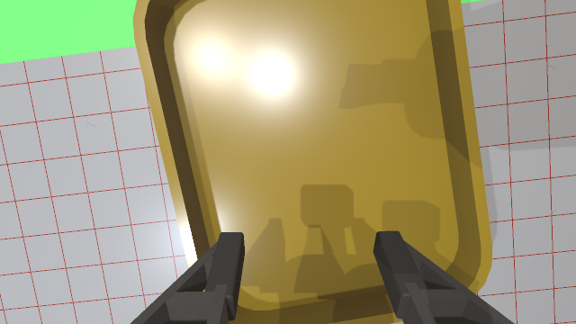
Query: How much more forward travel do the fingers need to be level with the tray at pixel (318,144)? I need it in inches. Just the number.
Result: 4.9
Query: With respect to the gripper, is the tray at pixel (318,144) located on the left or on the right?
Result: right
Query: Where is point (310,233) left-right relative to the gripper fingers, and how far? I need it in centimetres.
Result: 1.1 to the right
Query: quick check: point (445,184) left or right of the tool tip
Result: right
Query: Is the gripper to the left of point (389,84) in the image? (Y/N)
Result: Y.
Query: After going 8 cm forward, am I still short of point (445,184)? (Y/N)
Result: Y.
